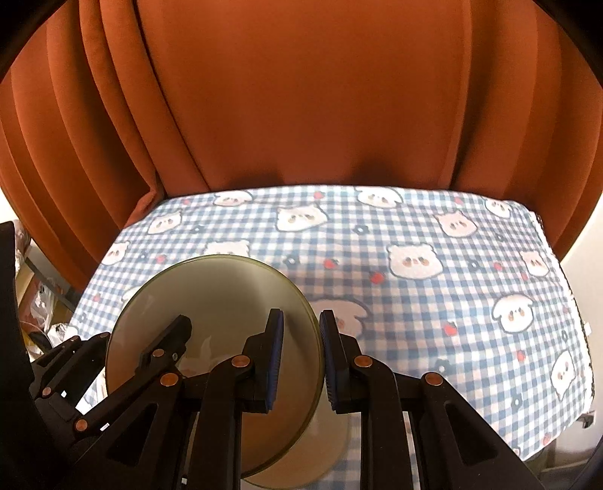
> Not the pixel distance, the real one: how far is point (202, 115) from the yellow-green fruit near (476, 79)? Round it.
I can't answer that: there isn't a yellow-green fruit in the photo.
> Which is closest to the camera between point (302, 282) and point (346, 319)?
Point (346, 319).
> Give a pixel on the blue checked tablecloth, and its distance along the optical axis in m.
(452, 302), 0.30 m
